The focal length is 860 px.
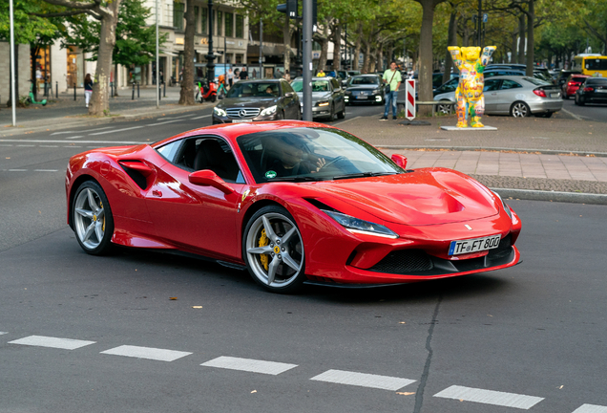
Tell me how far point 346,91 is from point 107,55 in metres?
15.2

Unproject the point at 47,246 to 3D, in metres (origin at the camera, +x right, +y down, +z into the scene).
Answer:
(-2.52, 0.39, 8.45)

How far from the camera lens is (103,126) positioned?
2812 centimetres

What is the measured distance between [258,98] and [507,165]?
1129cm

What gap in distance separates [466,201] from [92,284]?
298cm

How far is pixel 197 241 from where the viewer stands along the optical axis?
273 inches

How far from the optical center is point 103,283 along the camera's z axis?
22.4 ft

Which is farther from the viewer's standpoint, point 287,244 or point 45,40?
point 45,40

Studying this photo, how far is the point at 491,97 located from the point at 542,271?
80.3ft

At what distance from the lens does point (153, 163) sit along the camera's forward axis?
746 centimetres

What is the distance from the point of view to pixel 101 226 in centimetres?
791

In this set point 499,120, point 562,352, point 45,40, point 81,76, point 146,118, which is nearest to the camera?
point 562,352

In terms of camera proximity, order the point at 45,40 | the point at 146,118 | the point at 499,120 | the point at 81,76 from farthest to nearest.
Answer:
the point at 81,76, the point at 45,40, the point at 146,118, the point at 499,120

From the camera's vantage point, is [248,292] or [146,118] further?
[146,118]

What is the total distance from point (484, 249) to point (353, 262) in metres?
0.97

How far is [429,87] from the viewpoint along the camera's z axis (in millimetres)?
28969

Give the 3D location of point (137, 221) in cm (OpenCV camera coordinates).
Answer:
(-144, 13, 749)

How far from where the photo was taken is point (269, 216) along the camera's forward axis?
20.6 feet

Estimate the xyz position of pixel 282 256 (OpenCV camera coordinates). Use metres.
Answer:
(-0.15, 0.36, 6.23)

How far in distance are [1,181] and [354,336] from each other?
10016 millimetres

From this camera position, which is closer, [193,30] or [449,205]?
[449,205]

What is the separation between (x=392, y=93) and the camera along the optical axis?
27.8 metres

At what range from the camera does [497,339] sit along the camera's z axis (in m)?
5.07
